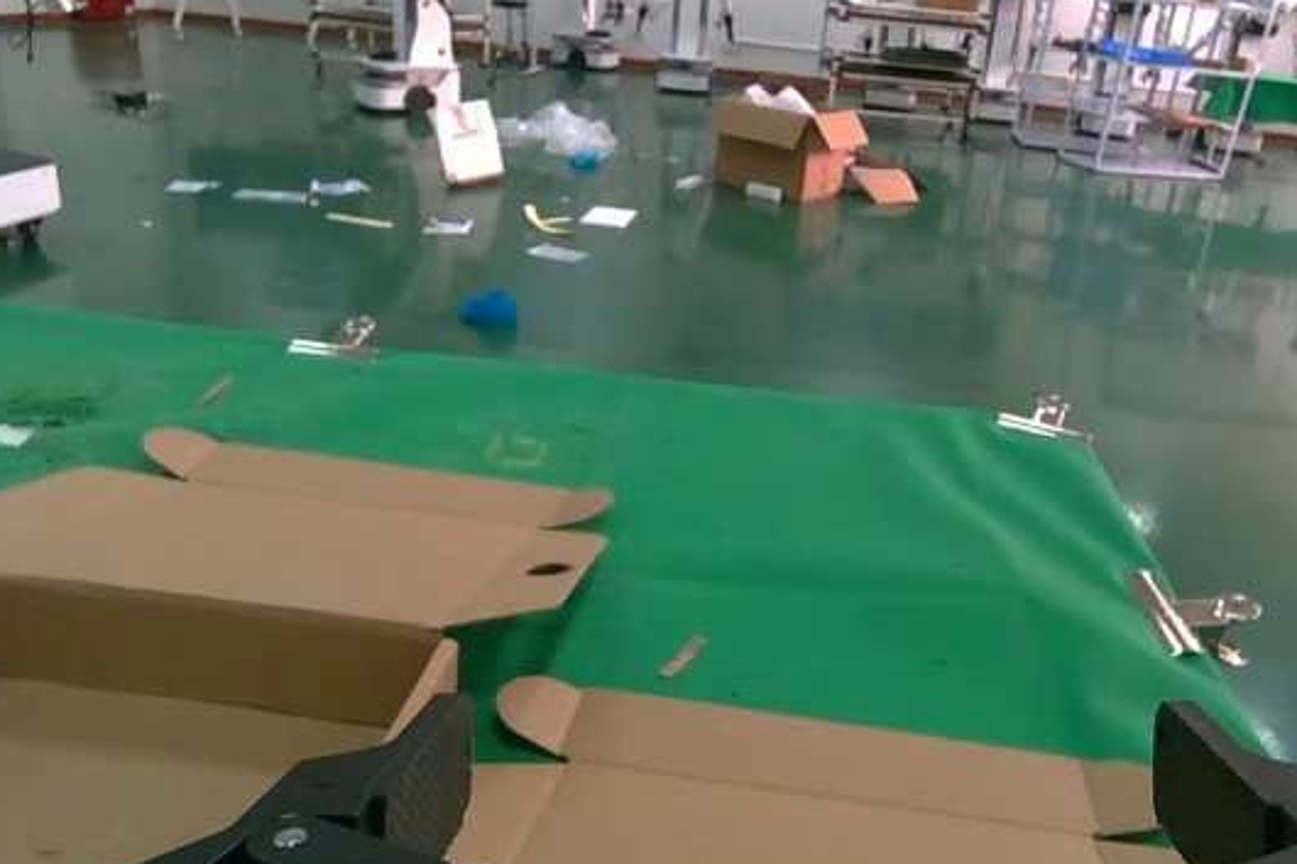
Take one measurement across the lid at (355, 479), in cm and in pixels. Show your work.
Actual size ≈ 29.7 cm
Opposite edges: (146, 449), (599, 516)
Apparent size = √((599 - 146)² + (516 - 449)²) = 458 px
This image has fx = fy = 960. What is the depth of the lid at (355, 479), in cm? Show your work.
Distance = focal length · actual size / apparent size = 960 · 29.7 / 458 = 62.3 cm
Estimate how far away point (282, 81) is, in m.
5.46
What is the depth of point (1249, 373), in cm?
302.2
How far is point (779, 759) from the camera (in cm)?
43.1
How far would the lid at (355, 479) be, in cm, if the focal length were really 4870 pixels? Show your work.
Distance = focal length · actual size / apparent size = 4870 · 29.7 / 458 = 315.8 cm
